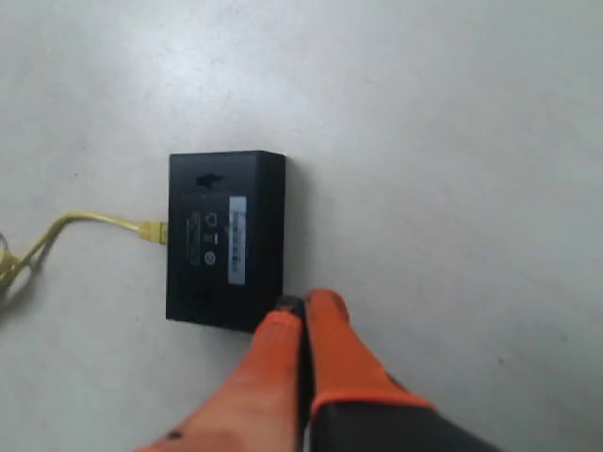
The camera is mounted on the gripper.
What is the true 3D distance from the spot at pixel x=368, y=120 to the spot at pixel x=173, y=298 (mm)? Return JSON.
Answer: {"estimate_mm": 122}
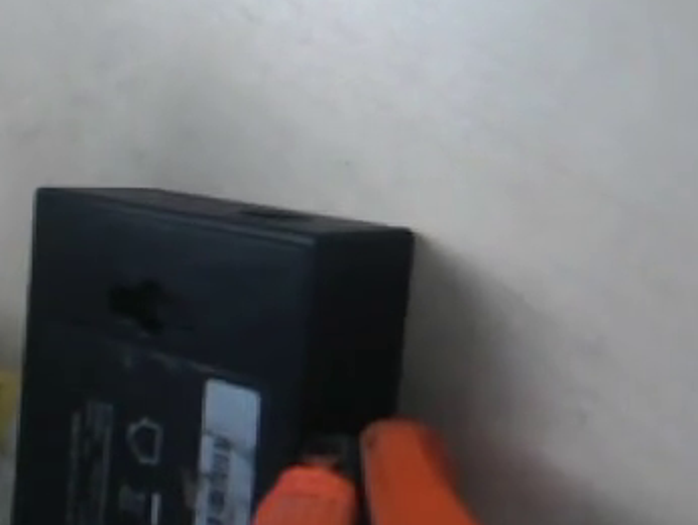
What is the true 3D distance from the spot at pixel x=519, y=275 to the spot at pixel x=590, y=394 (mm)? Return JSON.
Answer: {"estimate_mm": 17}
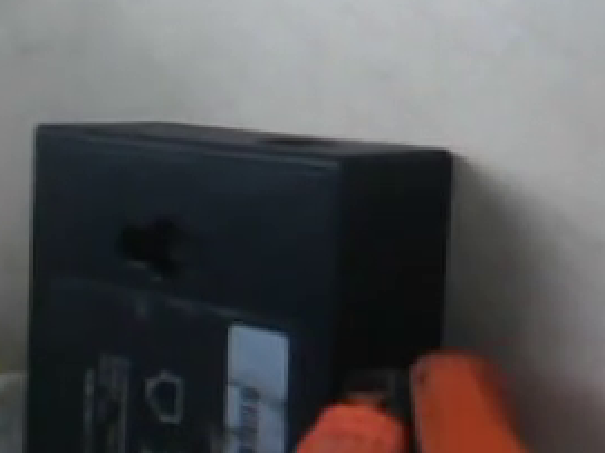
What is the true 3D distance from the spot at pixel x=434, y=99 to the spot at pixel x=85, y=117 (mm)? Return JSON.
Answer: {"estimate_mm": 65}
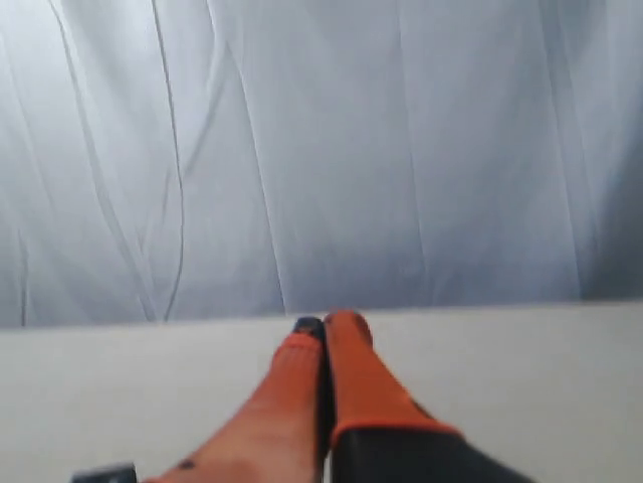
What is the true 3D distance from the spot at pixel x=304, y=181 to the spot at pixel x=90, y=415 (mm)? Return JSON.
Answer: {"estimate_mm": 341}
